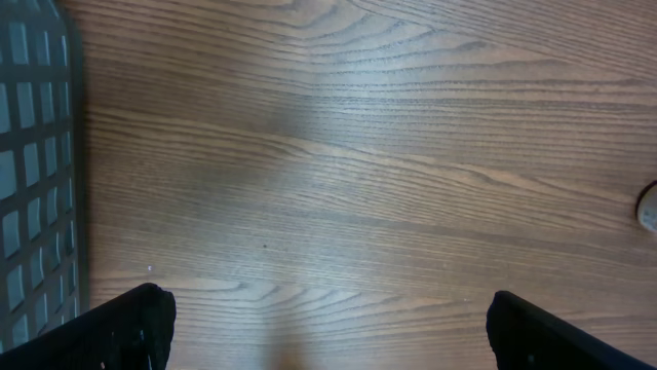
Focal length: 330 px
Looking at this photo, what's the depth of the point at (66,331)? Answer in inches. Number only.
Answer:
2.5
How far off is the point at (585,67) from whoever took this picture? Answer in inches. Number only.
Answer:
13.2
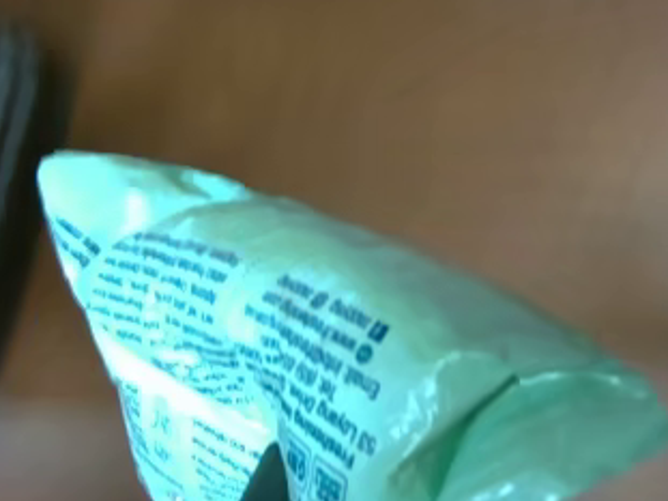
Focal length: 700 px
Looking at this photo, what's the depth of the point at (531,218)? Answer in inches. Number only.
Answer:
15.5
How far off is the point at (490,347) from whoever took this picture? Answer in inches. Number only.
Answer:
2.7
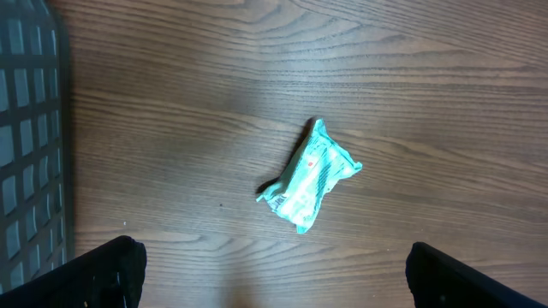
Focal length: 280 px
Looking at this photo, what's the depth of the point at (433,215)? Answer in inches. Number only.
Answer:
15.5
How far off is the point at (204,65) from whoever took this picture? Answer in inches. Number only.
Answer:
11.7
